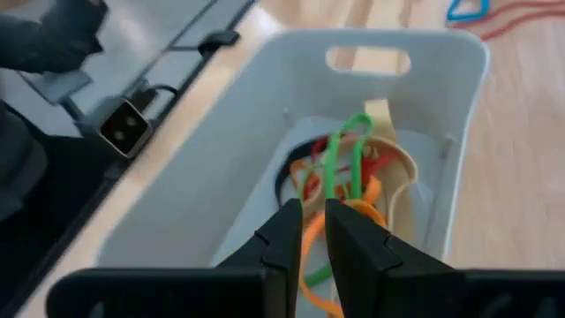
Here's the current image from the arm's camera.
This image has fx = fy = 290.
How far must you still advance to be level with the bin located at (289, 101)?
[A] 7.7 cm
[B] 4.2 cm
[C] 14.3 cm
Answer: C
